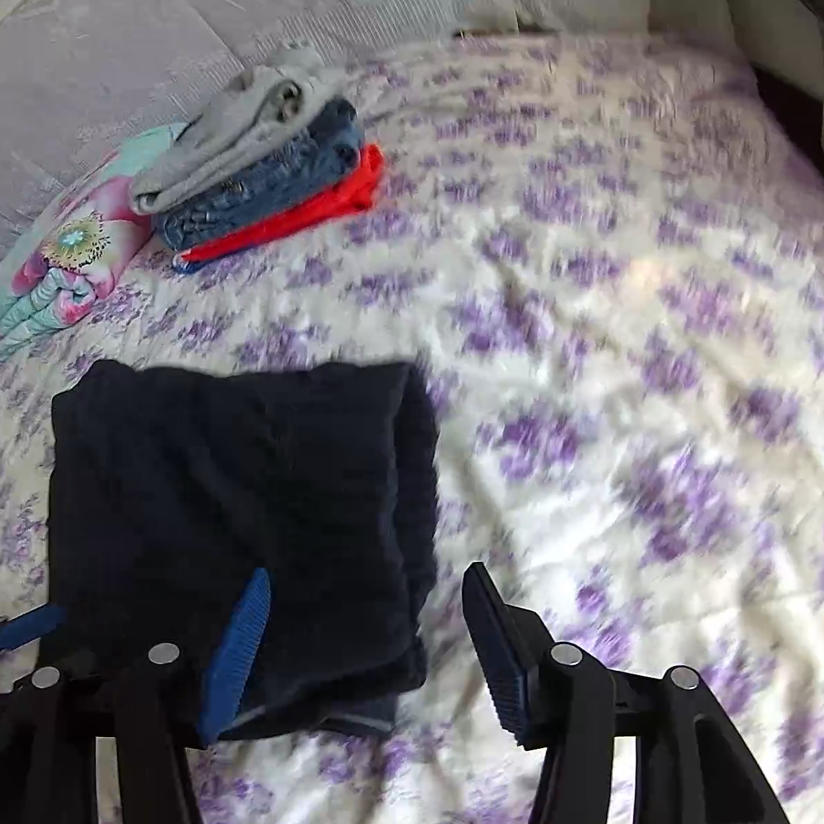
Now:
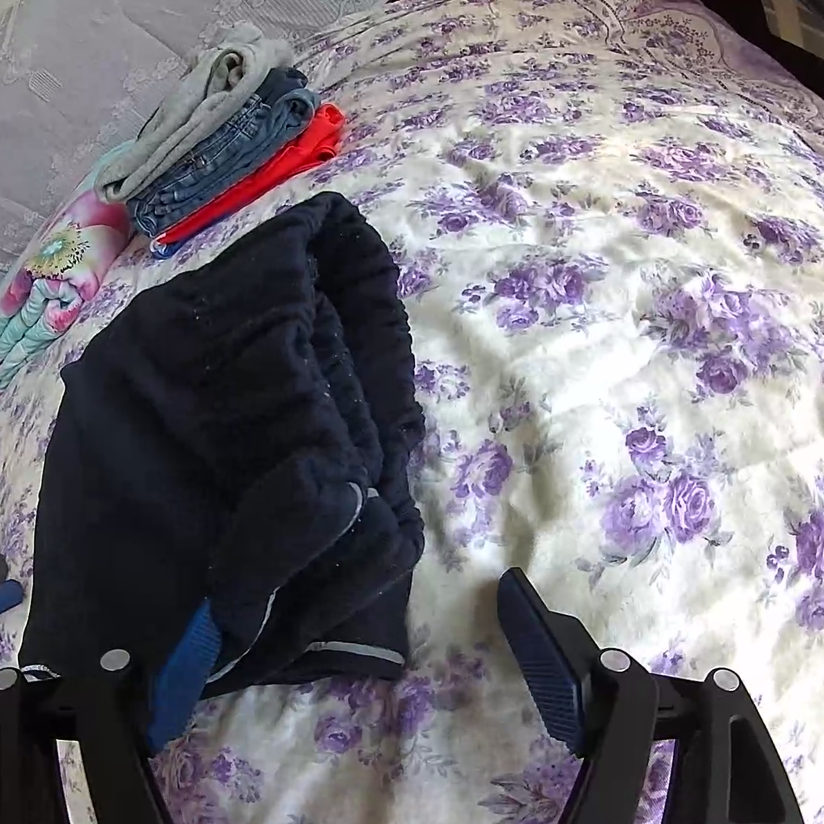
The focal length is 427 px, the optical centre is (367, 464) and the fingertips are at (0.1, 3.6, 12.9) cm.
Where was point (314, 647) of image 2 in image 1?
[327, 718]
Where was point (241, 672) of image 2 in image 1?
[260, 726]
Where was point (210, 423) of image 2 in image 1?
[276, 536]
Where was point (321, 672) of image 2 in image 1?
[327, 729]
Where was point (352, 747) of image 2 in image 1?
[347, 780]
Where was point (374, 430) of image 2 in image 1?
[405, 579]
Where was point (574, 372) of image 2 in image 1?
[552, 531]
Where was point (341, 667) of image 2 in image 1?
[344, 729]
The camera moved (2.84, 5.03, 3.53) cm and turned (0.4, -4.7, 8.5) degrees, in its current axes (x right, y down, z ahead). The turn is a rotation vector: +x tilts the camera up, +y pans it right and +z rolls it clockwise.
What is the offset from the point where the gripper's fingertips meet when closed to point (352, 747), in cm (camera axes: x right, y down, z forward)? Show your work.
In image 1: (347, 780)
Lens distortion: too large to triangulate
Depth ≈ 11.1 cm
Right of the camera ≈ -0.5 cm
Down from the camera ≈ 8.8 cm
From the fingertips = (right, down, depth) − fingertips = (-0.5, 8.8, 11.1) − (0.1, 3.6, 12.9) = (-0.6, 5.2, -1.8) cm
Between the fingers? no
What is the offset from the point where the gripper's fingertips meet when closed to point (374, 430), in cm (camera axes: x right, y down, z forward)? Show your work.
In image 1: (405, 579)
Lens distortion: small
Without the rotation = (405, 579) rotated by (-0.4, 4.7, -8.5) degrees = (458, 574)
Shift in y = 574 − 430 = 144 px
Pixels from centre = 574 − 464 = 110 px
Depth = (focal length × move down − pixels from centre × move ahead) ÷ shift = (427 × 5.03 − 110 × 3.53) ÷ 144 = (2147.81 − 388.3) ÷ 144 = 1759.51 ÷ 144 = 12.2 cm
Right of the camera = (x − centre x) × depth ÷ focal length = (374 − 367) × 12.2 ÷ 427 = 0.2 cm
Down from the camera = (y − centre y) × depth ÷ focal length = (430 − 464) × 12.2 ÷ 427 = -1.0 cm
From the fingertips = (right, down, depth) − fingertips = (0.2, -1.0, 12.2) − (0.1, 3.6, 12.9) = (0.1, -4.6, -0.7) cm
Between the fingers? no
